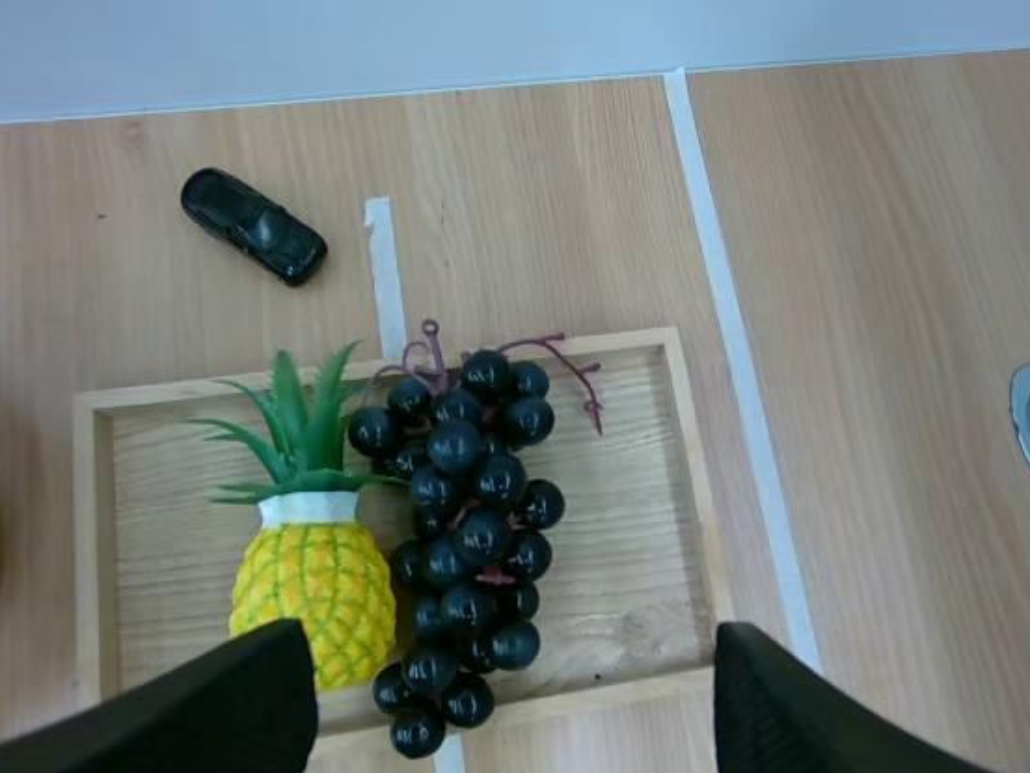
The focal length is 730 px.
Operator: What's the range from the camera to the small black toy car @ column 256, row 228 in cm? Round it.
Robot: Approximately 33 cm
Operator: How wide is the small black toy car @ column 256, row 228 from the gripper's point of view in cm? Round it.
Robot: Approximately 3 cm
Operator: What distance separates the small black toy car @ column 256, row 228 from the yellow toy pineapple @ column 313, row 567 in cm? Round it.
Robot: Approximately 17 cm
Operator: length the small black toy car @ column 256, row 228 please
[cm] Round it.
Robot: Approximately 7 cm
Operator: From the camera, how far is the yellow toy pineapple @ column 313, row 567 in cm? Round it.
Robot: Approximately 26 cm
